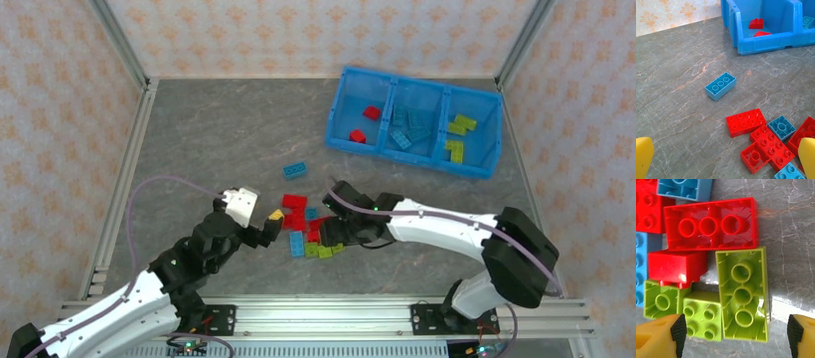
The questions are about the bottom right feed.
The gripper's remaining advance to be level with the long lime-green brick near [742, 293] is 32 mm.
